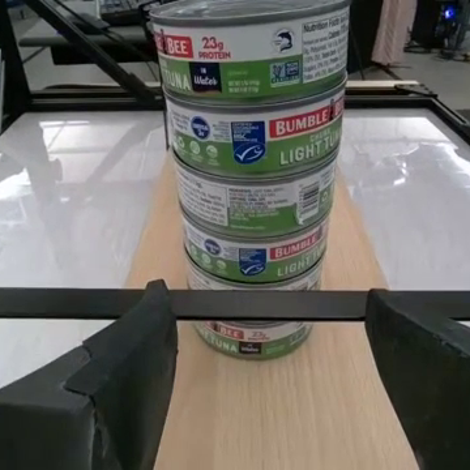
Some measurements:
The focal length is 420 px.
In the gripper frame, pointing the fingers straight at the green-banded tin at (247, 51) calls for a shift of 0.3 in left and 2.6 in up.
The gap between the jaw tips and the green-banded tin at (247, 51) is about 3.9 in.
